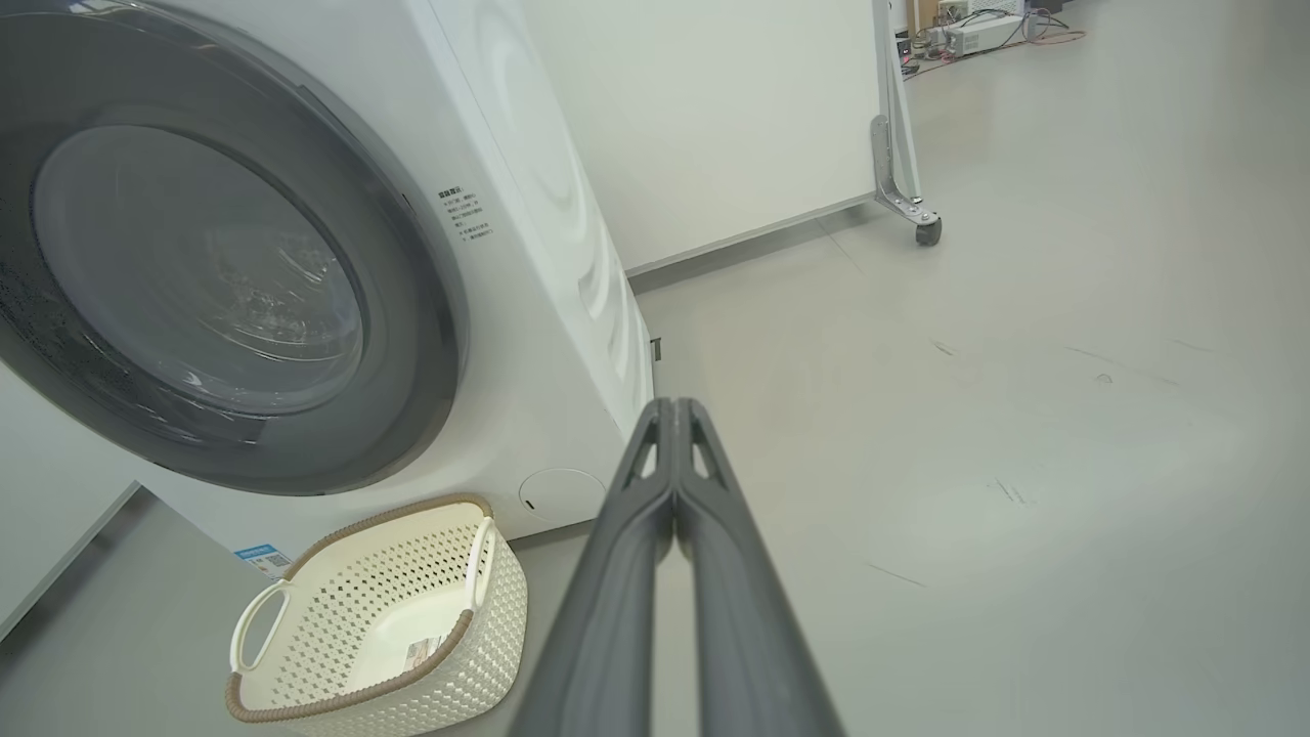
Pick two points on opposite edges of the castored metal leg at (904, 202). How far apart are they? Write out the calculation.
Real size ~ 25.5 cm
Endpoints: (870, 139), (927, 245)
Size in pixels = sqrt((927 - 870)**2 + (245 - 139)**2) = 120 px
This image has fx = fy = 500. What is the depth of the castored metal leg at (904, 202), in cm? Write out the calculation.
Depth = focal length * real size / size in pixels = 500 * 25.5 / 120 = 106.2 cm
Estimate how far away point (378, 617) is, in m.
0.680
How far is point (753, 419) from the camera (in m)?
0.791
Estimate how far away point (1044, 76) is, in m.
1.607
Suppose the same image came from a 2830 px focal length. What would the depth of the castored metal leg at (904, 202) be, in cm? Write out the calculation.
Depth = focal length * real size / size in pixels = 2830 * 25.5 / 120 = 601.4 cm
